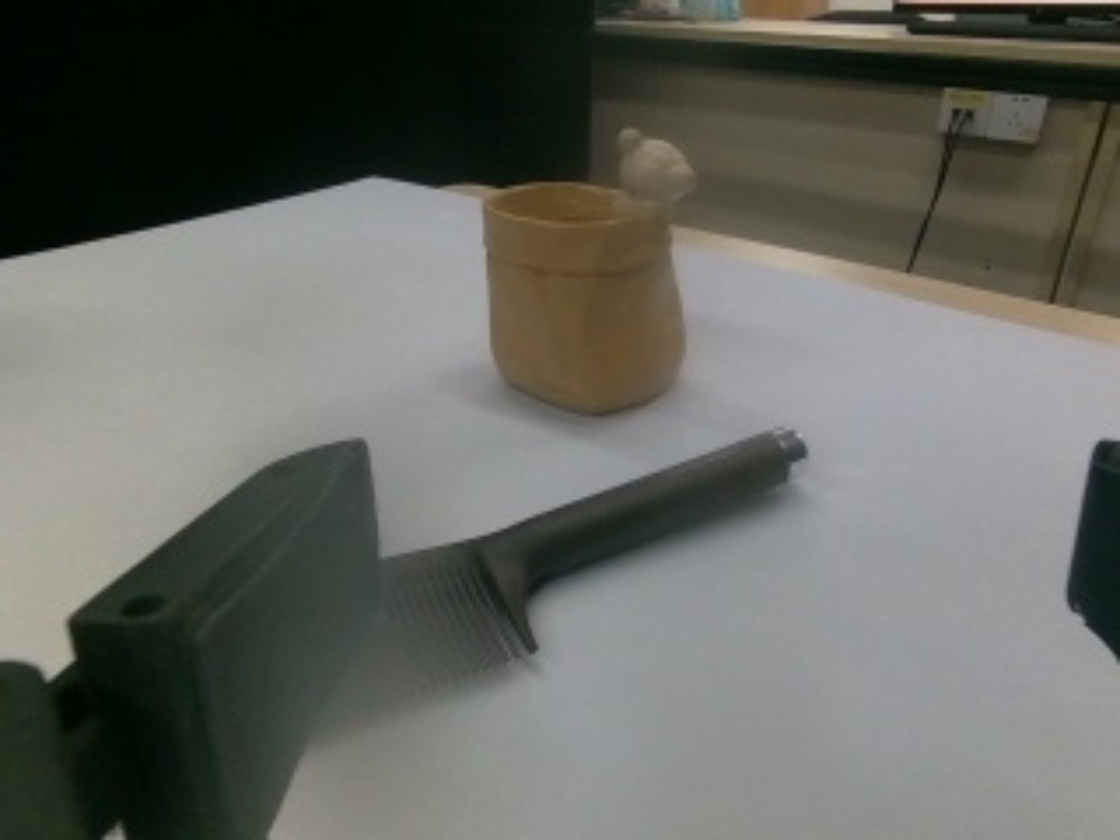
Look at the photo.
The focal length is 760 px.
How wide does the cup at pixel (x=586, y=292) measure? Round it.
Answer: 0.07 metres
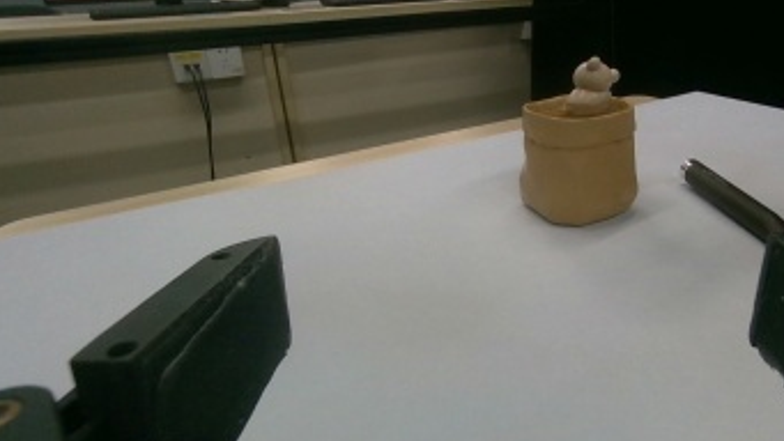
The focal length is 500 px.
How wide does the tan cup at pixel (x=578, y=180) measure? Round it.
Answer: 0.07 metres
